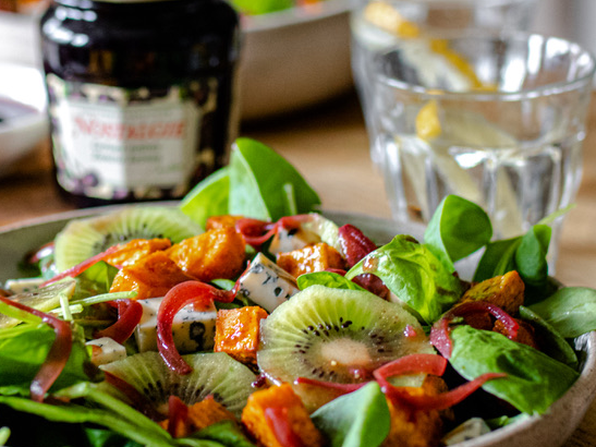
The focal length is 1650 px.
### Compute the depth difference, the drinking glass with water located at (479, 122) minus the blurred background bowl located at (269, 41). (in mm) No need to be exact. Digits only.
-128

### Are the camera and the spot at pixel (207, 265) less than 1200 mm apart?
yes

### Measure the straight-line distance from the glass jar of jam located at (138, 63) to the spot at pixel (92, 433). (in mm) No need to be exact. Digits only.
203

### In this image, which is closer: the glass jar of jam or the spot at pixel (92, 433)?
spot at pixel (92, 433)

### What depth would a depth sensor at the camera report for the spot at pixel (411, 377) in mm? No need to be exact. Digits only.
471

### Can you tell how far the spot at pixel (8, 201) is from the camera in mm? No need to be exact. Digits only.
712

